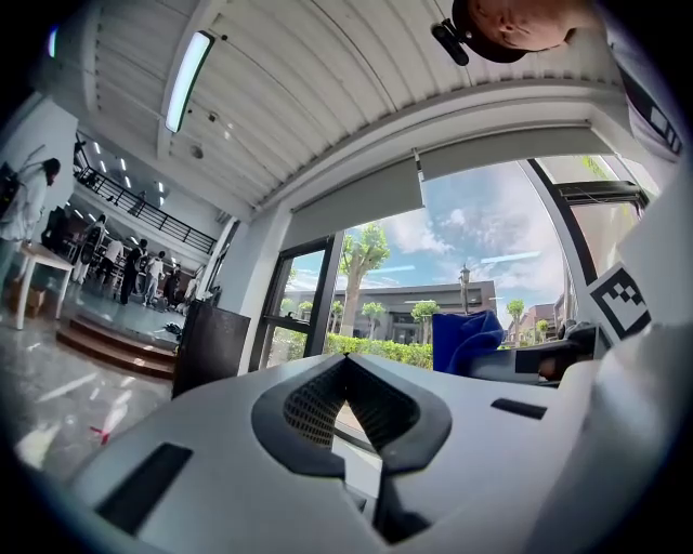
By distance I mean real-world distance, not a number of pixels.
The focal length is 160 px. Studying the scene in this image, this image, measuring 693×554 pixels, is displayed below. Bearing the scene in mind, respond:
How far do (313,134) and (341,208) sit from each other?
0.977 metres

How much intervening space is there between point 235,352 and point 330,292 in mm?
865

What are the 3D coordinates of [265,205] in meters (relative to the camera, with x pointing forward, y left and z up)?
(2.437, 1.327, 1.172)

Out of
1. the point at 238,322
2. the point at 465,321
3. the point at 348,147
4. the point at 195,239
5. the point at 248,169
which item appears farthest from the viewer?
the point at 195,239

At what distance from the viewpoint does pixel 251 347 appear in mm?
1689

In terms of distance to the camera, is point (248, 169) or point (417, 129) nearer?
point (417, 129)

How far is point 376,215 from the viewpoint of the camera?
1238 millimetres

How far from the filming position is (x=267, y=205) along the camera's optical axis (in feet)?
7.961

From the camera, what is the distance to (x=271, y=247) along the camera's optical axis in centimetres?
201.3

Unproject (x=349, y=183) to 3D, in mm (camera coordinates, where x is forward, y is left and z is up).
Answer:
(1691, -38, 1034)

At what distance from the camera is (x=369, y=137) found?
1306mm

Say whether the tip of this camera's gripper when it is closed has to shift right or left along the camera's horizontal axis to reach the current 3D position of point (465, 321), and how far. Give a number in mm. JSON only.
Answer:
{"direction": "right", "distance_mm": 108}

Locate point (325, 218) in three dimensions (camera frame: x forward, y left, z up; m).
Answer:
(1.695, 0.219, 0.619)

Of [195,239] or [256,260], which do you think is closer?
[256,260]

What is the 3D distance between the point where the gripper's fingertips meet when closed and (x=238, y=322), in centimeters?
118.9

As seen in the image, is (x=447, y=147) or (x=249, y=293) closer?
(x=447, y=147)

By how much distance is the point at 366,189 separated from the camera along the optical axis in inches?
57.37

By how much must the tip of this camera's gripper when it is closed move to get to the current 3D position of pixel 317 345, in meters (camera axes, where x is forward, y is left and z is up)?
(1.109, 0.228, -0.503)

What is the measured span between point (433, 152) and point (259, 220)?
268.2cm

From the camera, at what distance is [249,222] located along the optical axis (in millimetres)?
2870

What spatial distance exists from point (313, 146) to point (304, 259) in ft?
4.549

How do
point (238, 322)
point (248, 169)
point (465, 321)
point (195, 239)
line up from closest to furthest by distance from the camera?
1. point (465, 321)
2. point (238, 322)
3. point (248, 169)
4. point (195, 239)

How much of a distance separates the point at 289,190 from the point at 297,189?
0.179 m

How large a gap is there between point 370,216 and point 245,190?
2485 mm

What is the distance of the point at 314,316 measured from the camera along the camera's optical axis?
4.216 feet

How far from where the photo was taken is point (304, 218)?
6.583 ft

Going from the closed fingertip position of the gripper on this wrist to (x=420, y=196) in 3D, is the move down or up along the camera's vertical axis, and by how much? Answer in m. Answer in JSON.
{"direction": "up", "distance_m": 0.623}
